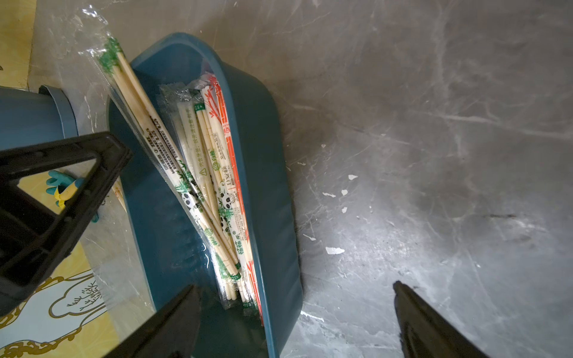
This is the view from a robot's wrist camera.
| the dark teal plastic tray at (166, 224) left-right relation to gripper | left |
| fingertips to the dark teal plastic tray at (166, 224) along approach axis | 10.7 centimeters |
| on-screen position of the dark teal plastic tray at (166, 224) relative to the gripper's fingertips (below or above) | above |
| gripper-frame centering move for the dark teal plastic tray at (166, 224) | left 13.2 centimeters and down 4.7 centimeters |
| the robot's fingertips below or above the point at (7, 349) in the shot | above |
